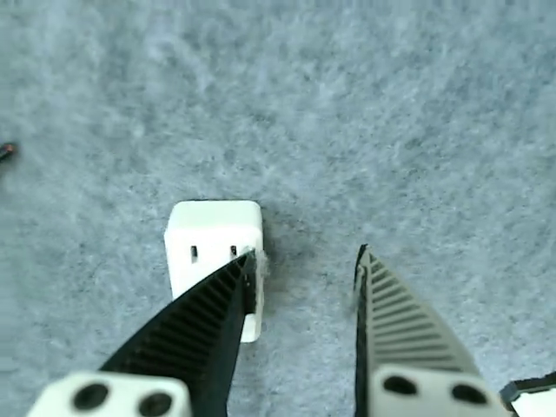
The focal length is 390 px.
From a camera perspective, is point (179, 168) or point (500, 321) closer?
point (179, 168)

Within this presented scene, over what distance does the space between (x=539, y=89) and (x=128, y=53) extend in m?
0.125

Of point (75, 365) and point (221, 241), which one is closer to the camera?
point (221, 241)

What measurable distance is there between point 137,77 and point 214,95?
0.022 meters

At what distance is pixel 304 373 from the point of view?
0.190 metres

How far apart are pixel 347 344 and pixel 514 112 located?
0.384ft

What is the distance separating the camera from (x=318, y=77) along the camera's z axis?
117 millimetres

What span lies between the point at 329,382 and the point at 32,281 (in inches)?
5.52

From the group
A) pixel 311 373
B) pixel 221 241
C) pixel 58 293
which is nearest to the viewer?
pixel 221 241

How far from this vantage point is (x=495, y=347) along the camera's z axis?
0.191 meters

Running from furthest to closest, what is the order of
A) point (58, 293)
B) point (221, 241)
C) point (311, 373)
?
point (311, 373) → point (58, 293) → point (221, 241)

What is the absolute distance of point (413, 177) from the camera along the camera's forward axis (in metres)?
0.138

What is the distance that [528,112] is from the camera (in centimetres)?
12.8

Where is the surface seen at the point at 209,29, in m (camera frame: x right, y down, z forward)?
(-0.018, -0.049, 0.108)

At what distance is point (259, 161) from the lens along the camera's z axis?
130 millimetres

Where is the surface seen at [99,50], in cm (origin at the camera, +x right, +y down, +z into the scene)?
(-4.9, -4.4, 10.8)

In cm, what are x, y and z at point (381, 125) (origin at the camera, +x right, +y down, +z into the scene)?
(3.4, -2.7, 12.6)

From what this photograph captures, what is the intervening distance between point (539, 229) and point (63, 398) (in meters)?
0.167

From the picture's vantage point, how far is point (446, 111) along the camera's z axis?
0.126 metres

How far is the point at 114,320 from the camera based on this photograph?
162 millimetres

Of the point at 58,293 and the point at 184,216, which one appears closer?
the point at 184,216

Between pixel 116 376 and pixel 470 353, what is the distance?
17.4 cm

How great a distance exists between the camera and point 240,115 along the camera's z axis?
0.397ft
